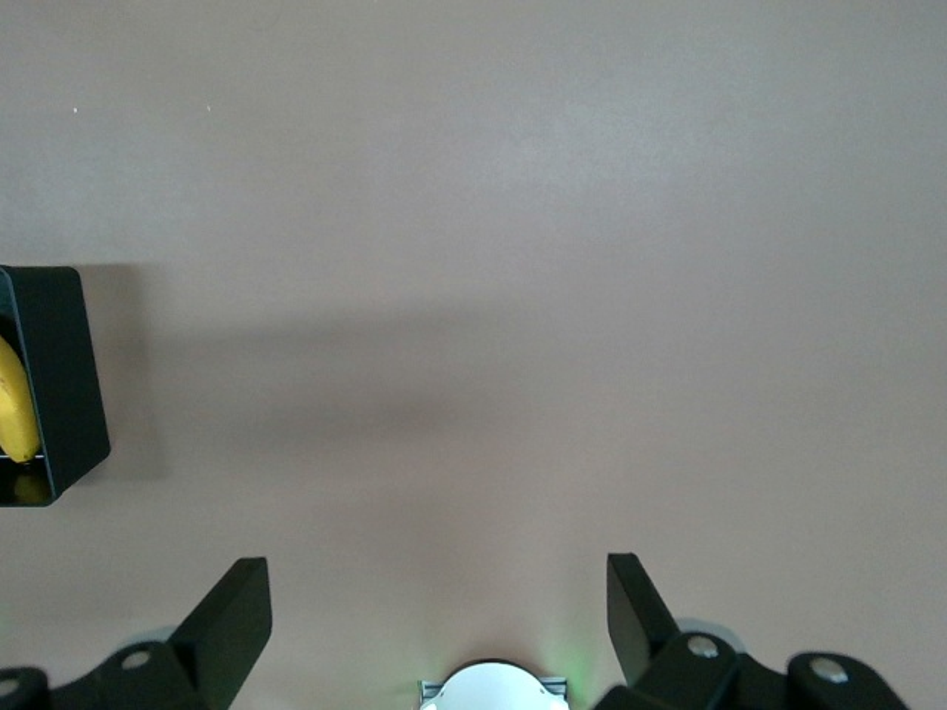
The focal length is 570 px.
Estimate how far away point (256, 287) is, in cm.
61.6
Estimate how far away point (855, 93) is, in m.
0.55
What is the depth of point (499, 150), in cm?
57.3
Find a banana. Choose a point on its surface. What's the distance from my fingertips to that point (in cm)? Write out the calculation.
Where the fingertips would meet: at (439, 565), depth ≈ 16.4 cm
Banana: at (18, 417), depth ≈ 58.7 cm
Forward = object depth − fingertip depth = 58.7 − 16.4 = 42.3 cm
Right of the fingertips ≈ -46.4 cm
Down from the fingertips ≈ 0.3 cm
Straight-line distance = √(forward² + right² + down²) = √(42.3² + (-46.4)² + 0.3²) = 62.8 cm
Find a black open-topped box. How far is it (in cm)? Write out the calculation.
Location: (45, 324)
Opposite edges: (54, 266), (54, 500)
Span in pixels = 500 − 266 = 234 px
Real span ≈ 23.8 cm
Distance = focal length × real span ÷ span in pixels = 570 × 23.8 ÷ 234 = 58.0 cm
